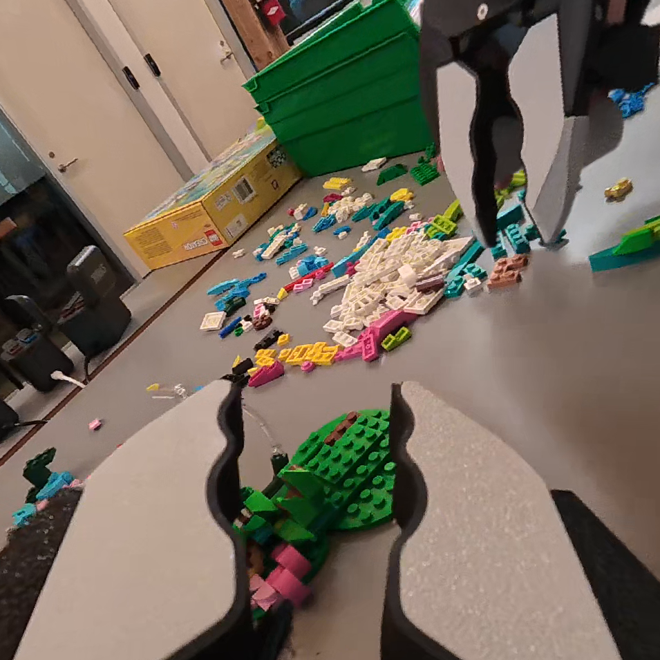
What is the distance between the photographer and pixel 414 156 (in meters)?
0.60

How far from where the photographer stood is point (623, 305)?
0.25 meters

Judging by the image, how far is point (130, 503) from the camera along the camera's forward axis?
8.5cm

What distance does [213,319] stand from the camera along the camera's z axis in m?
0.49

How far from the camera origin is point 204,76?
504.1 cm

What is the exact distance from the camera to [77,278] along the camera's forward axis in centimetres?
57.5

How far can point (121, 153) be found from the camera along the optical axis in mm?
4421

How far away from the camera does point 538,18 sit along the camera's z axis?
0.27 metres

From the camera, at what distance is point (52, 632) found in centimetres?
6.2
